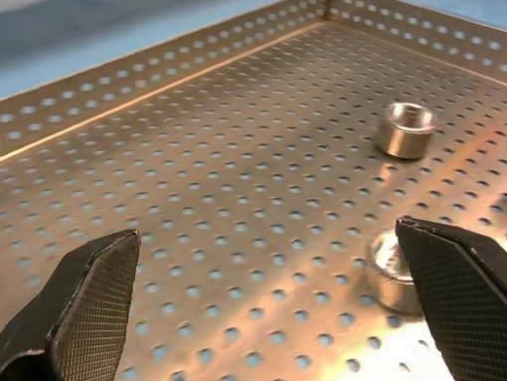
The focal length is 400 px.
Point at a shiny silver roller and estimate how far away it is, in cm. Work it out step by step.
Position in the image: (408, 125)
Opposite edges: (381, 120), (430, 139)
Size in the image = sqrt((430 - 381)^2 + (139 - 120)^2) = 53 px
Actual size: about 3.4 cm
Distance = focal length * actual size / size in the image = 400 * 3.4 / 53 = 25.7 cm
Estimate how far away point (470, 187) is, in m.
0.25
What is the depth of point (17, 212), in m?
0.24
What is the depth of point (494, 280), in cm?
6.9
